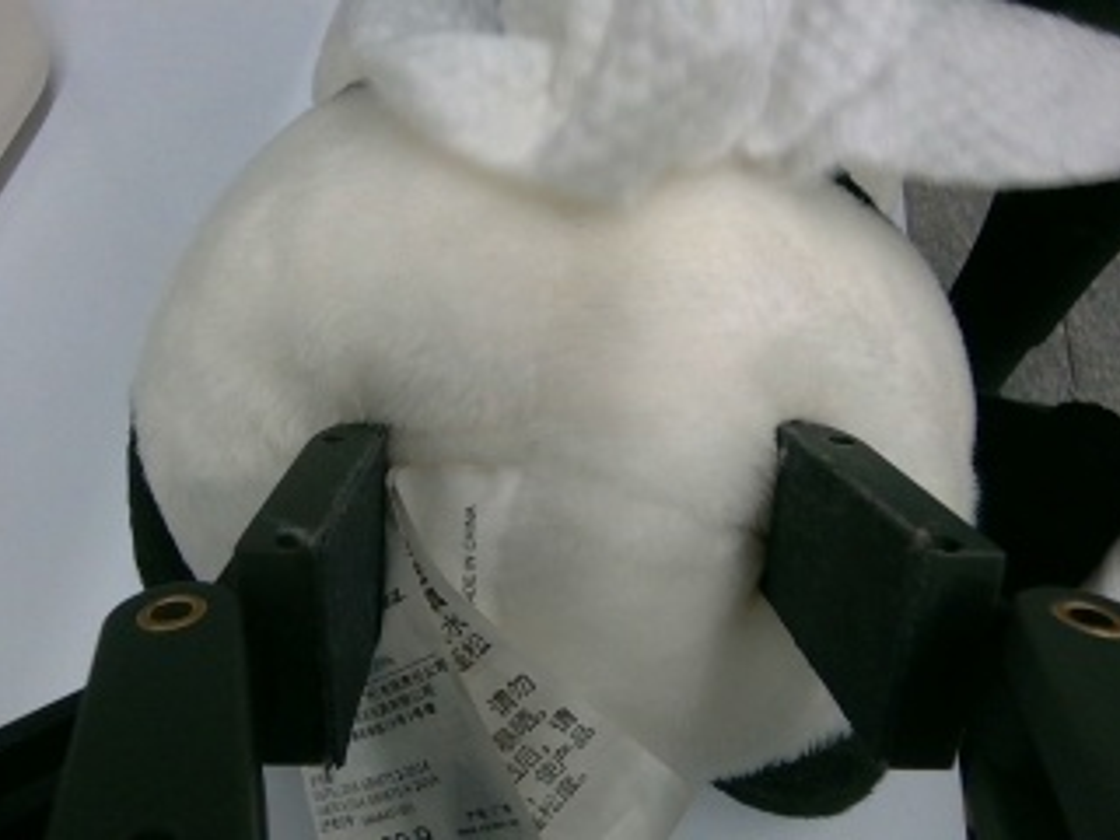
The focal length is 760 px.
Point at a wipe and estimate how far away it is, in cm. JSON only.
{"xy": [589, 96], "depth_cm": 10.5}
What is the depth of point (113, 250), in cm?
24.1
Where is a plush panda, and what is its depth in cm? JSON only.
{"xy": [519, 271], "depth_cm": 11.4}
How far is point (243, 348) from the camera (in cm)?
10.4
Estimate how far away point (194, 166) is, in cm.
25.4
